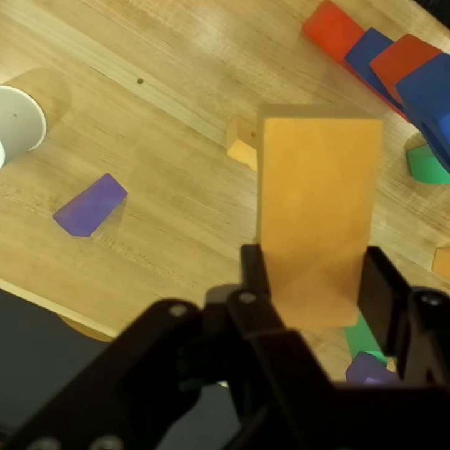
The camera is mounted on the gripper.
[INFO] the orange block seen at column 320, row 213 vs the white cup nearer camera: The orange block
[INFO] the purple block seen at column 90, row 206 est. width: 44 millimeters
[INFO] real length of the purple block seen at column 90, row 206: 90 millimeters
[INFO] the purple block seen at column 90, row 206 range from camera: 563 millimeters
